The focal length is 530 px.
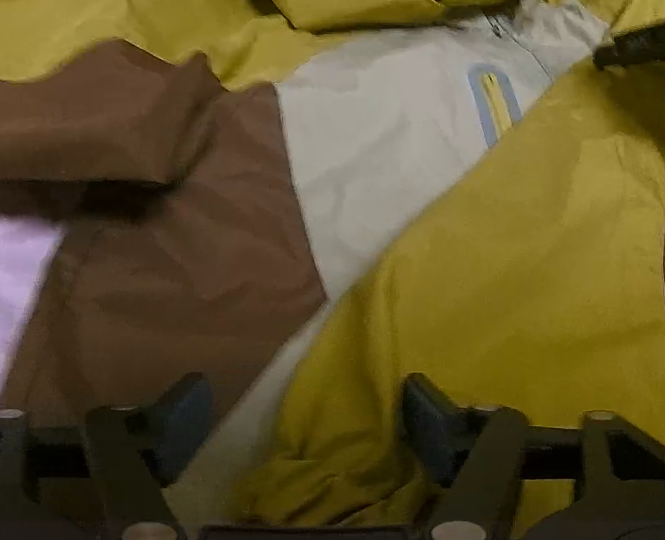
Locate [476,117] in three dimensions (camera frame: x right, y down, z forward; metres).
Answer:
(0.091, -0.095, 0.315)

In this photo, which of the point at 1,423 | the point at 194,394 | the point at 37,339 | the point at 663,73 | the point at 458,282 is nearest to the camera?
the point at 1,423

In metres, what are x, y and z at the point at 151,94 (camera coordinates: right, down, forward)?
(-0.077, -0.076, 0.211)

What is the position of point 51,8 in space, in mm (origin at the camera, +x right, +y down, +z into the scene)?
(-152, -142, 233)

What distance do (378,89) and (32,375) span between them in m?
0.256

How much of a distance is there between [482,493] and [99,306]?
0.504 feet

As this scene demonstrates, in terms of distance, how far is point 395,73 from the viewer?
1.078ft

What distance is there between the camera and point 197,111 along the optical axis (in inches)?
9.67

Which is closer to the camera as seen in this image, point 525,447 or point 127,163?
point 525,447

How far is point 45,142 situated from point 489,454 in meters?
0.186

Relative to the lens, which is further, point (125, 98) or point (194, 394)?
point (125, 98)

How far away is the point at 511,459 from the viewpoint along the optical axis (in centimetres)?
8.1

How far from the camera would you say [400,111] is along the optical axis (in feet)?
1.012

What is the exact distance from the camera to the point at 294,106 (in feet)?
0.973

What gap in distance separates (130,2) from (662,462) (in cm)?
29.8

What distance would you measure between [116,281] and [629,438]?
178mm

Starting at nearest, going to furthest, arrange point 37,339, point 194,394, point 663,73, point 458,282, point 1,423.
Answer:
1. point 1,423
2. point 194,394
3. point 37,339
4. point 458,282
5. point 663,73

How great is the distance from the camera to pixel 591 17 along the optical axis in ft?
1.237

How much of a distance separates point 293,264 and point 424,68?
19.0 centimetres

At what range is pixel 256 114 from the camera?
0.285 meters

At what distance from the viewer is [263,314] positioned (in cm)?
19.8

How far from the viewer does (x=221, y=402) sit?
0.165 meters
